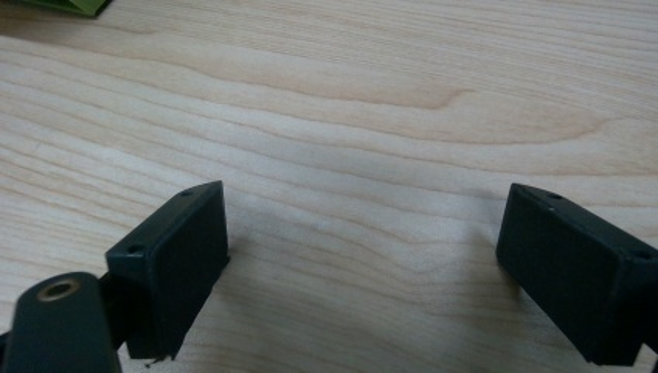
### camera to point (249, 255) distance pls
Approximately 10.1 cm.

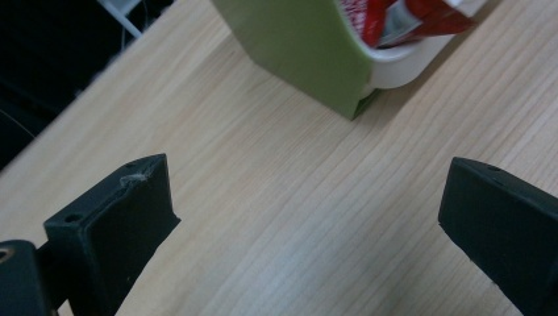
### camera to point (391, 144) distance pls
Approximately 16.4 cm.

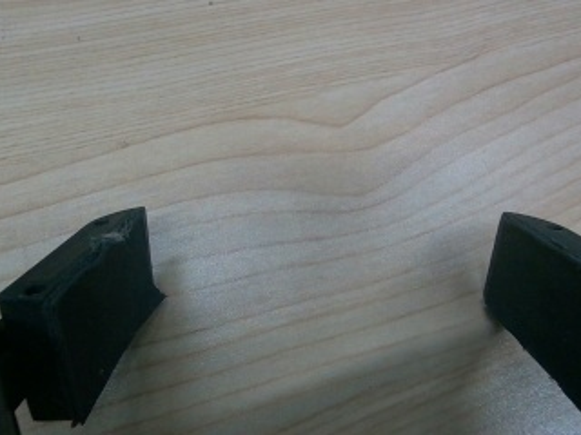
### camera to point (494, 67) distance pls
Approximately 14.6 cm.

